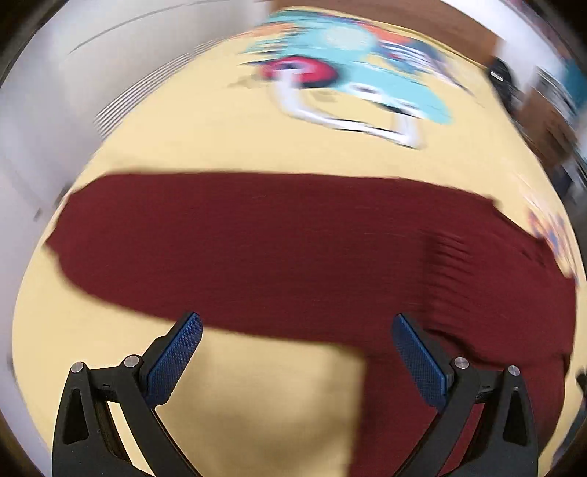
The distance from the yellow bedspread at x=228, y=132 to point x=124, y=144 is 18.1cm.
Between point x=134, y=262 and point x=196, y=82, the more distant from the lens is point x=196, y=82.
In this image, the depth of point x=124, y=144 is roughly 24.8cm.
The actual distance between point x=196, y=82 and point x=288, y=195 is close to 38.1cm.
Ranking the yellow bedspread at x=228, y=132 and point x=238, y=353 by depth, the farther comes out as the yellow bedspread at x=228, y=132.
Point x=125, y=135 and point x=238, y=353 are 37.1cm apart.
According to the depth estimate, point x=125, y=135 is 26.0cm from the camera.
